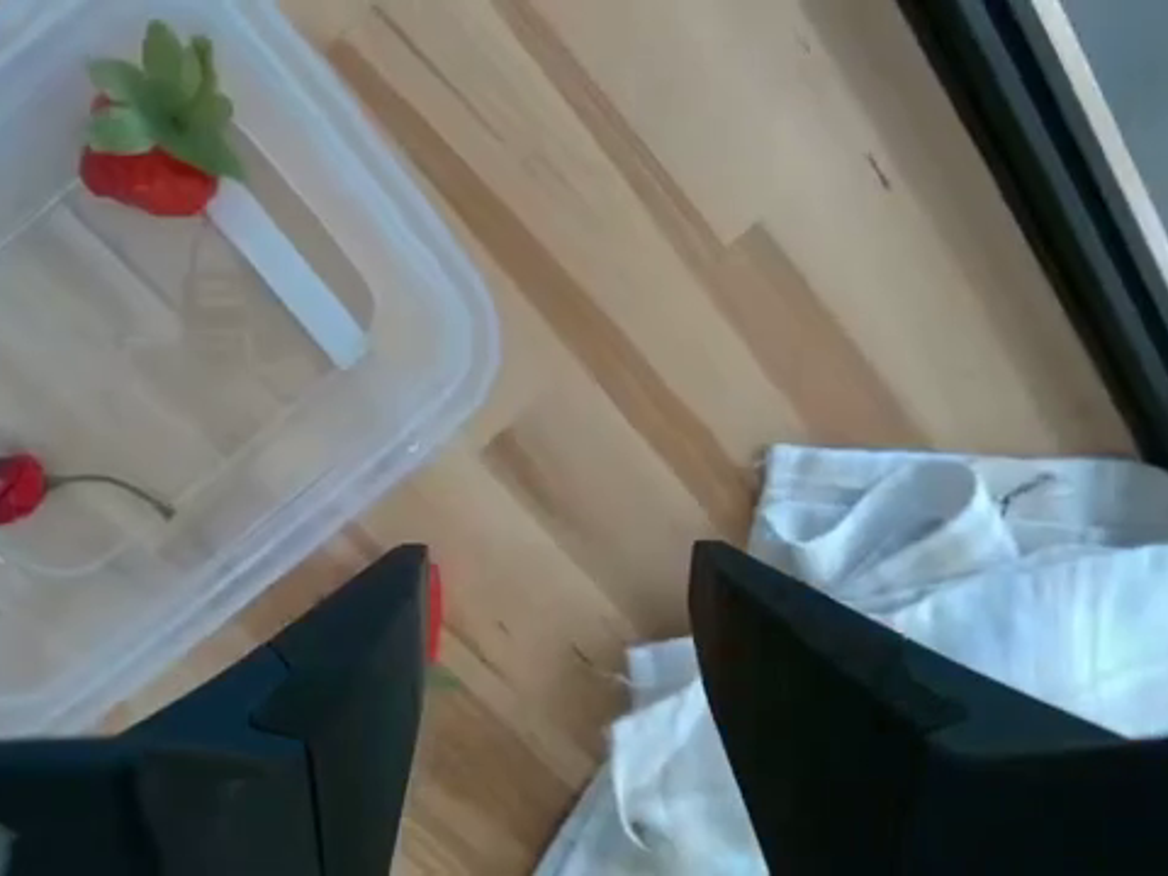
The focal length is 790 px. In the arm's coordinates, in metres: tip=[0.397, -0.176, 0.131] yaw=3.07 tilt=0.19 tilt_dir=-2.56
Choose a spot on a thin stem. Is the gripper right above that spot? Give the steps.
Thin stem: pixel (71, 478)
Where the gripper would land: (454, 399)
Offset right in the image: about -0.109 m
Offset up in the image: about -0.019 m
Image right, in the arm's axes = (cos(yaw), sin(yaw)) = (cos(3.07), sin(3.07)) = (-0.997, 0.072)
Image up, in the arm's axes = (-sin(yaw), cos(yaw)) = (-0.072, -0.997)
Move = offset right * image right + offset up * image up = -0.109 * (-0.997, 0.072) + (-0.019) * (-0.072, -0.997) = (0.110, 0.011) m
New position = tip + move = (0.397, -0.176) + (0.110, 0.011) = (0.507, -0.165) m
Distance to move = sqrt(0.110^2 + 0.011^2) = 0.111 m
Lined up (within 0.02 m)? 0.111 >= 0.02, so no
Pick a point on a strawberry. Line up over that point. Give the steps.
Strawberry: pixel (156, 159)
Where the gripper would land: (454, 399)
Offset right in the image: about -0.076 m
Offset up in the image: about 0.066 m
Image right, in the arm's axes = (cos(yaw), sin(yaw)) = (cos(3.07), sin(3.07)) = (-0.997, 0.072)
Image up, in the arm's axes = (-sin(yaw), cos(yaw)) = (-0.072, -0.997)
Move = offset right * image right + offset up * image up = -0.076 * (-0.997, 0.072) + 0.066 * (-0.072, -0.997) = (0.071, -0.071) m
New position = tip + move = (0.397, -0.176) + (0.071, -0.071) = (0.468, -0.247) m
Distance to move = sqrt(0.071^2 + (-0.071)^2) = 0.100 m
Lined up before the move (within 0.02 m)? 0.100 >= 0.02, so no
